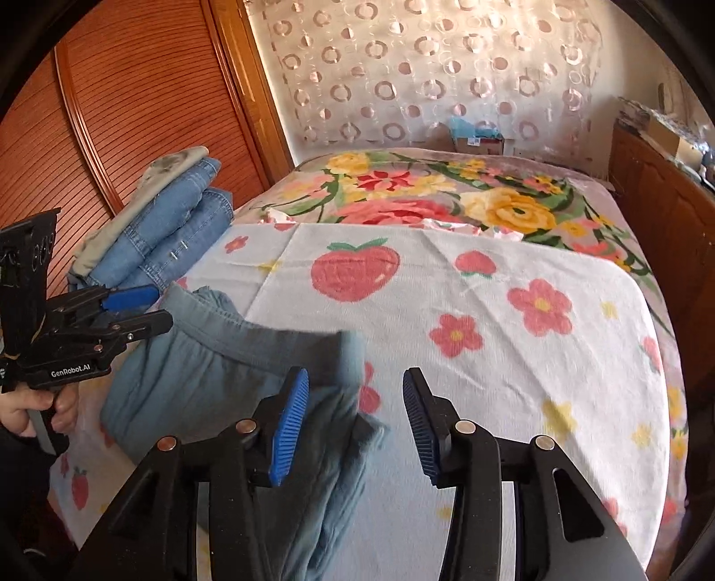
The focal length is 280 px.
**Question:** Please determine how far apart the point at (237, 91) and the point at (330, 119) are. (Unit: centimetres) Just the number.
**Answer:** 98.3

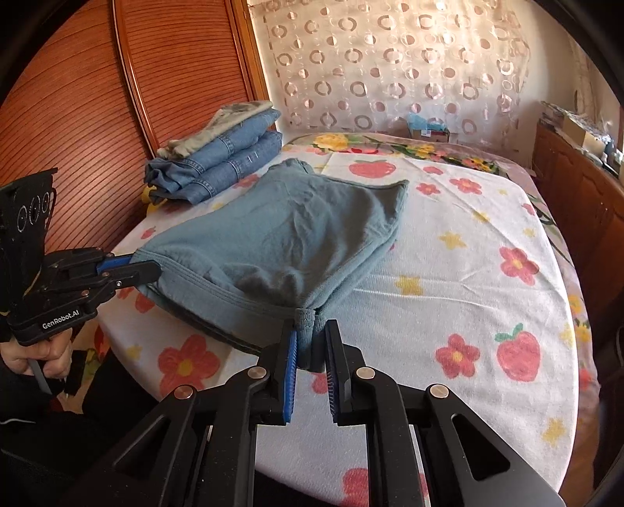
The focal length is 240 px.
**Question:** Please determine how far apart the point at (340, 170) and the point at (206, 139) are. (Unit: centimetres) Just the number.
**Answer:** 24.6

